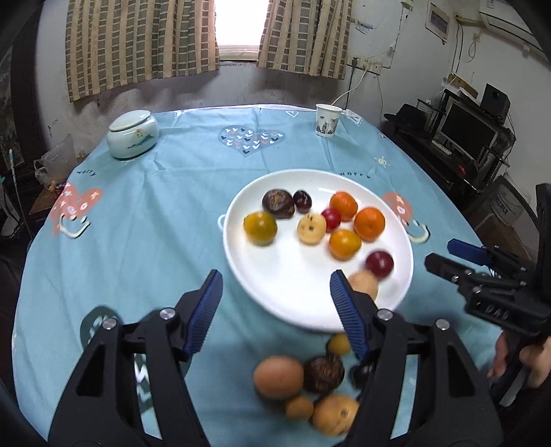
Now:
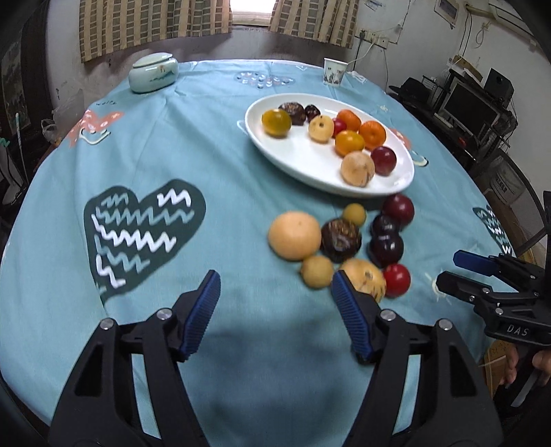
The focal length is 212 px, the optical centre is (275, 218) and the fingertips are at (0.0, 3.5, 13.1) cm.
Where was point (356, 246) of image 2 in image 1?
[337, 383]
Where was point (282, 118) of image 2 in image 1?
[265, 225]
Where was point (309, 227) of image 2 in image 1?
[291, 375]
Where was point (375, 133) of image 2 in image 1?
[372, 225]
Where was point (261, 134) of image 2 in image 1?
[244, 242]
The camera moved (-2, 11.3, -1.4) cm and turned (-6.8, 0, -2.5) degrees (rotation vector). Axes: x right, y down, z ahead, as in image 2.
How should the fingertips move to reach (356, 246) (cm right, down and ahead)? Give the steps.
Match in image 1: (337, 383)
Lens distortion: too large to triangulate
Depth by eye ≈ 17.6 cm
Right of the camera ≈ 7.1 cm
Down from the camera ≈ 2.5 cm
From the fingertips = (right, down, depth) − fingertips = (7.1, 2.5, 17.6) − (0.0, 3.5, 13.1) = (7.1, -1.0, 4.5) cm
Would the fingertips close on that exact spot? no
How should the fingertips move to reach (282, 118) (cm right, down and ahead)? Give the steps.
Match in image 1: (265, 225)
Lens distortion: too large to triangulate
Depth by eye ≈ 26.1 cm
Right of the camera ≈ 1.0 cm
Down from the camera ≈ -13.4 cm
From the fingertips = (right, down, depth) − fingertips = (1.0, -13.4, 26.1) − (0.0, 3.5, 13.1) = (1.0, -16.9, 13.0) cm
Would the fingertips close on that exact spot? no
